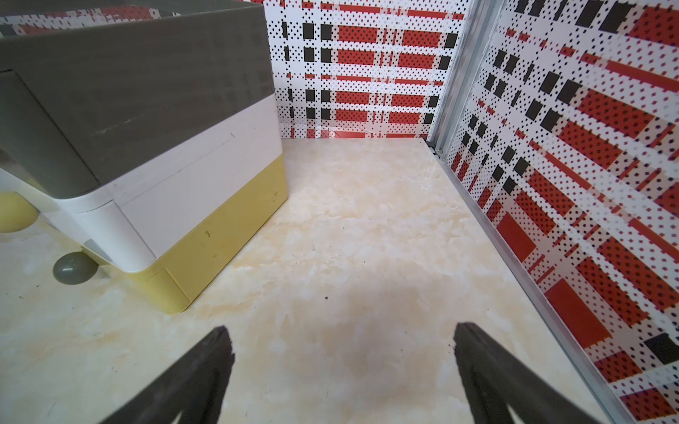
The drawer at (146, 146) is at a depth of 16.1cm.
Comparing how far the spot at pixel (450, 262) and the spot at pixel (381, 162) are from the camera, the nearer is the spot at pixel (450, 262).
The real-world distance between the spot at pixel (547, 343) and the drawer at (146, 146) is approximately 38.4cm.
